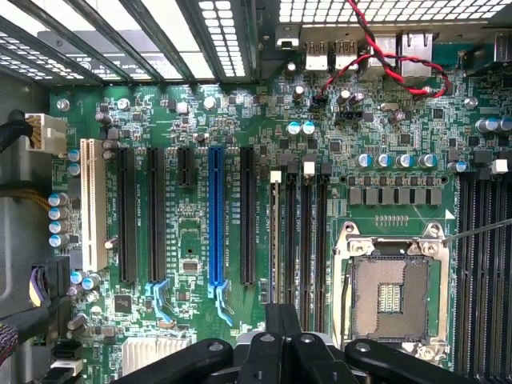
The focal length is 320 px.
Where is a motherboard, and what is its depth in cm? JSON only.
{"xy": [218, 202], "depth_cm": 20.2}
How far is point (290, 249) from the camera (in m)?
0.209
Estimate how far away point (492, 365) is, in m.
0.207
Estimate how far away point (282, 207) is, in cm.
21.0
